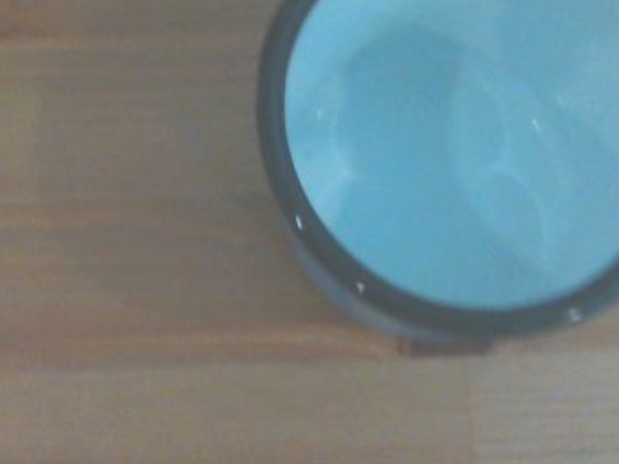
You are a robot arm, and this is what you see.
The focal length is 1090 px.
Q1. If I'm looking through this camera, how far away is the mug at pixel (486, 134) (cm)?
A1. 28.9

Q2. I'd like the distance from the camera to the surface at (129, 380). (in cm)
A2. 29.2

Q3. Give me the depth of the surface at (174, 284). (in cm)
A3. 29.7

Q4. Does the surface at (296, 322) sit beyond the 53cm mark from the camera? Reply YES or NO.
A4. NO

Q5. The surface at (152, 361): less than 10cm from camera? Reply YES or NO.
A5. NO

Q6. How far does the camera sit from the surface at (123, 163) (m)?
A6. 0.303

